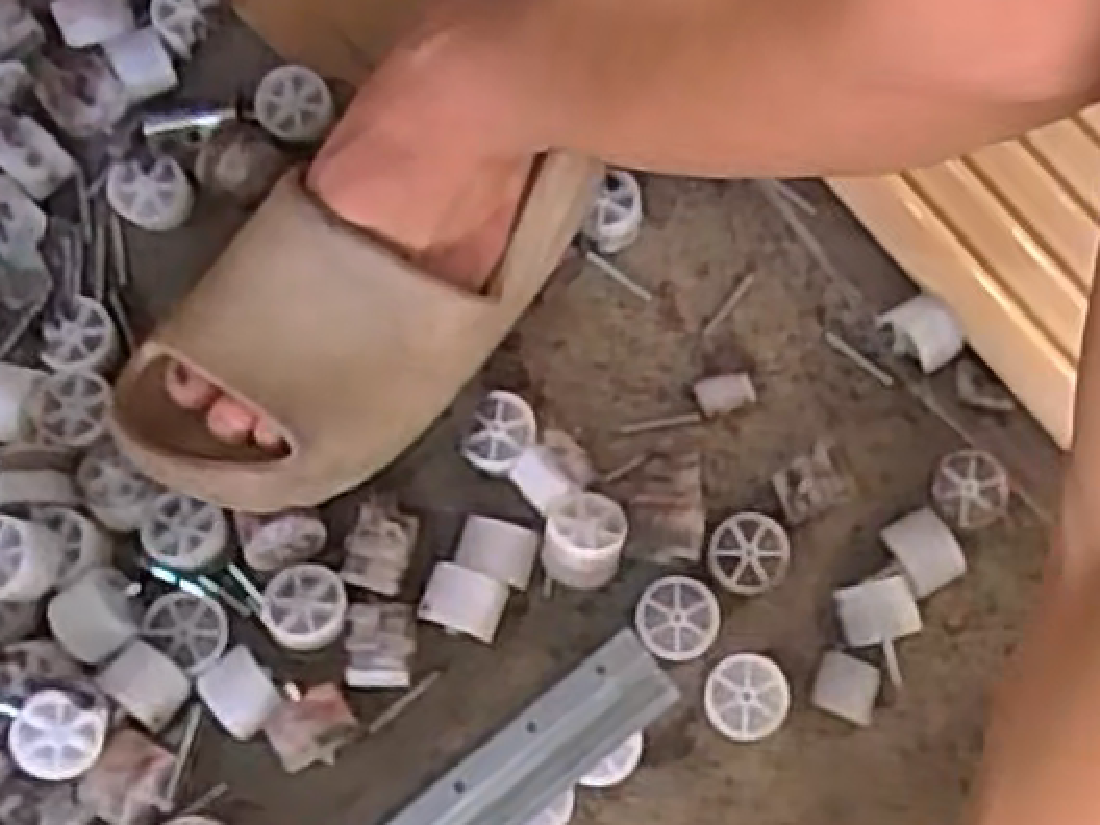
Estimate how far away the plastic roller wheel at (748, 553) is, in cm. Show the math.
Edge pixels: (748, 510), (748, 597)
True size ≈ 3.8 cm
Apparent size = 597 - 510 = 87 px
Focal length ≈ 1420 px
Depth = focal length × true size / apparent size = 1420 × 3.8 / 87 = 62.0 cm
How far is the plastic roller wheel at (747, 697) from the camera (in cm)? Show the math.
Edge pixels: (747, 652), (747, 743)
True size ≈ 3.9 cm
Apparent size = 743 - 652 = 91 px
Depth = focal length × true size / apparent size = 1420 × 3.9 / 91 = 60.9 cm
